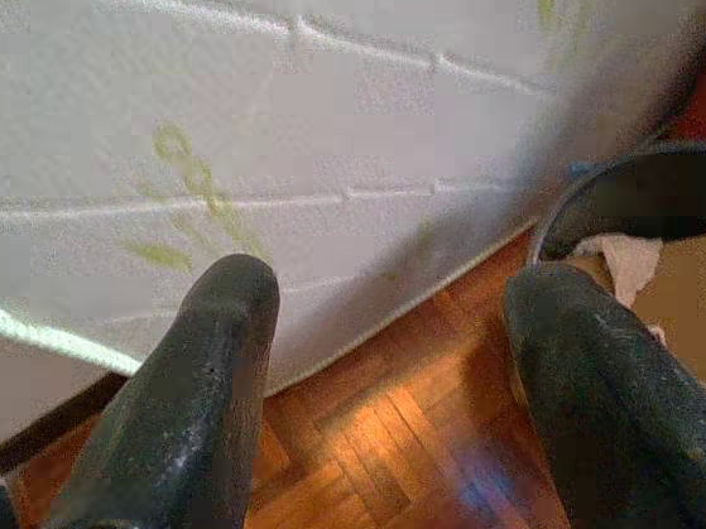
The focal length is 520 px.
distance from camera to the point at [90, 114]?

In this image, the depth of the point at [90, 114] is roughly 195 mm.

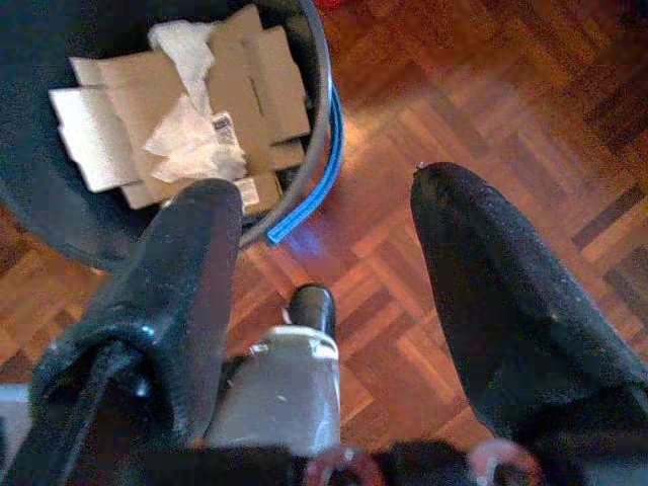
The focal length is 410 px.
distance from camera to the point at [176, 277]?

In this image, the depth of the point at [176, 277] is roughly 61 mm.

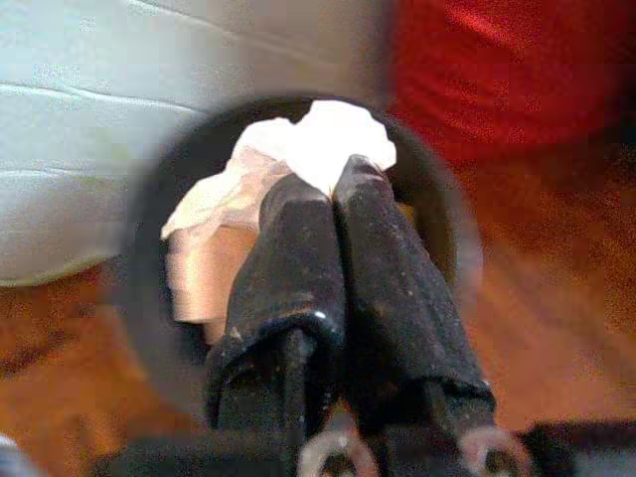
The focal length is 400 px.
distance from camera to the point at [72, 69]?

In this image, the depth of the point at [72, 69] is roughly 349 mm.

